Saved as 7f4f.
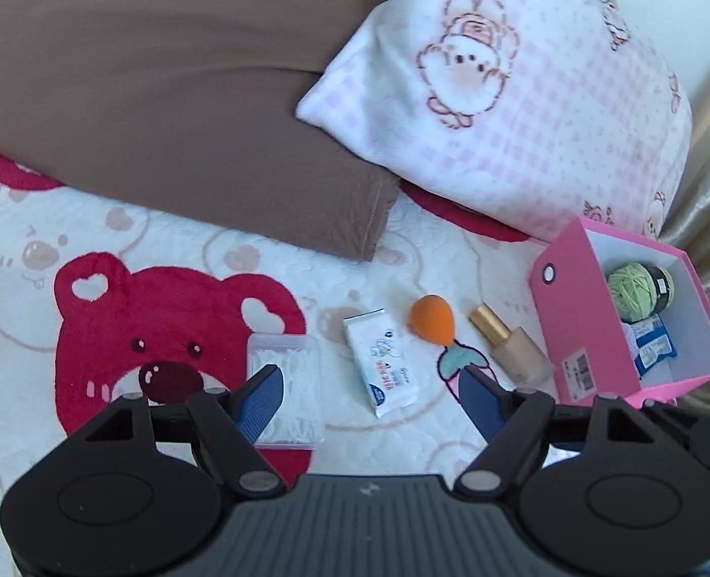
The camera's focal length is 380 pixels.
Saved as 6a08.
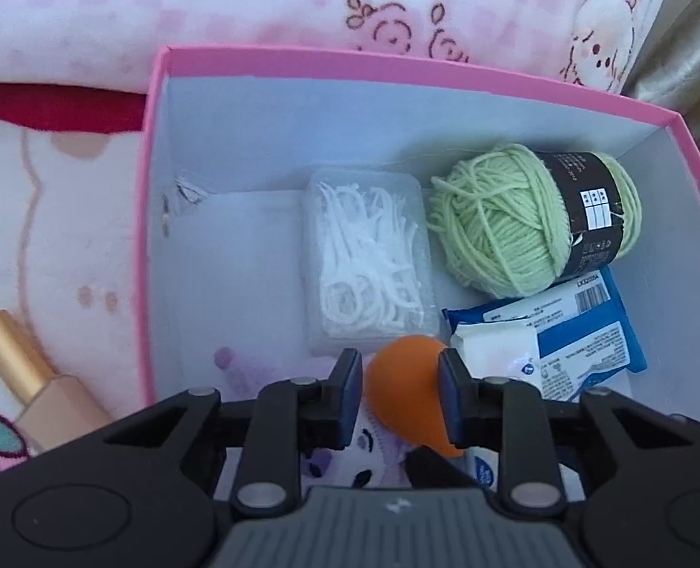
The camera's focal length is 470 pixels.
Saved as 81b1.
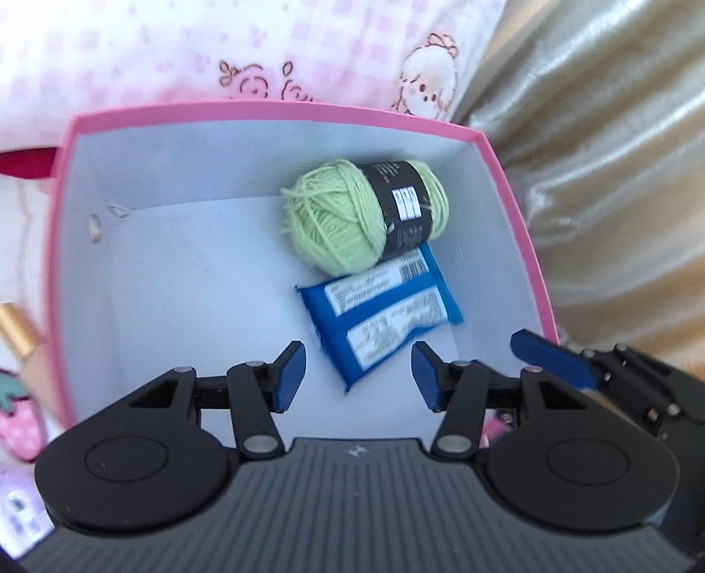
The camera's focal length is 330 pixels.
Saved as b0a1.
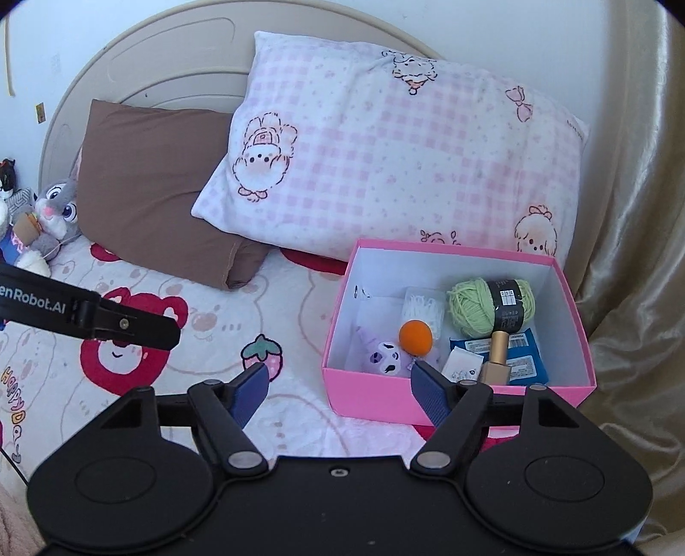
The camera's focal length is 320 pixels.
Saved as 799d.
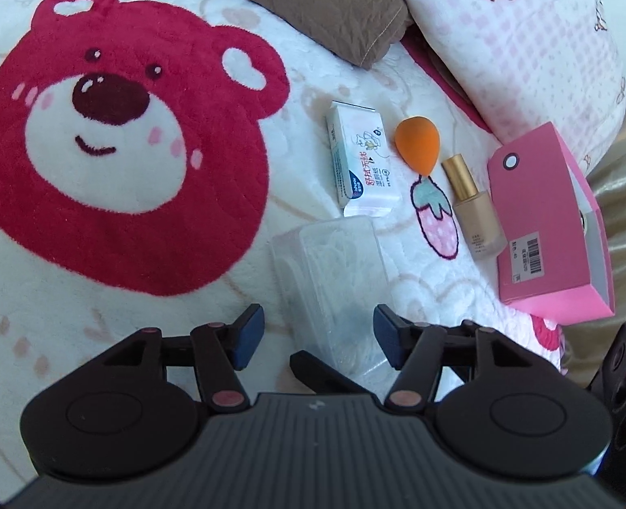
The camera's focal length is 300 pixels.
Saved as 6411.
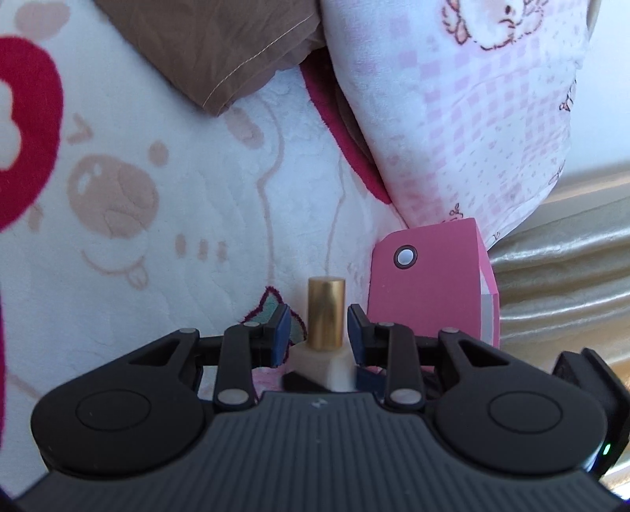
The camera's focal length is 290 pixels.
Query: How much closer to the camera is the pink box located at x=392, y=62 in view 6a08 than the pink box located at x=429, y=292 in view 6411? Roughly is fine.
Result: 0.09 metres.
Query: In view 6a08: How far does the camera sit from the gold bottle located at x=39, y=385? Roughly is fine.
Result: 0.17 metres.
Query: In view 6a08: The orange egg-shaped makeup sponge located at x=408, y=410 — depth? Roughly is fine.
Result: 0.15 metres.
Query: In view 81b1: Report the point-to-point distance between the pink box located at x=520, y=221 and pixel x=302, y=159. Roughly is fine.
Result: 0.16 metres.
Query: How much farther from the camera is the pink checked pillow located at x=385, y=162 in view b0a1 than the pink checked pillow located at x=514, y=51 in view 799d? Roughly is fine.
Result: 0.22 metres.
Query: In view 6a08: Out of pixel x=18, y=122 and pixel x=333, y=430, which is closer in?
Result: Pixel x=333, y=430.
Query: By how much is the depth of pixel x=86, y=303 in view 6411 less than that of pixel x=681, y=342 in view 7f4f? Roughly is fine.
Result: 0.32 metres.
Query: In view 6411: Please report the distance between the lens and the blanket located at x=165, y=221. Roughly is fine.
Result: 0.13 metres.
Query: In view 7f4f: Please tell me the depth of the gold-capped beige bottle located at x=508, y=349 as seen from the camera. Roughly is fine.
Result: 0.35 metres.
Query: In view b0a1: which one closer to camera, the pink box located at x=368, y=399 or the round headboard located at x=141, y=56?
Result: The pink box.
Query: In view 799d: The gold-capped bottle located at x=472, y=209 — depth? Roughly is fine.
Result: 0.26 metres.
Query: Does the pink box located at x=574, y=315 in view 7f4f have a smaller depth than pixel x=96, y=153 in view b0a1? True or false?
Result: True.
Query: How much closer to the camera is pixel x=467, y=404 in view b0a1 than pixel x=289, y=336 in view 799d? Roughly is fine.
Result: 0.08 metres.
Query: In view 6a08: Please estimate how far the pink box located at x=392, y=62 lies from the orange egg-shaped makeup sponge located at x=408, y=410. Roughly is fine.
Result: 0.13 metres.
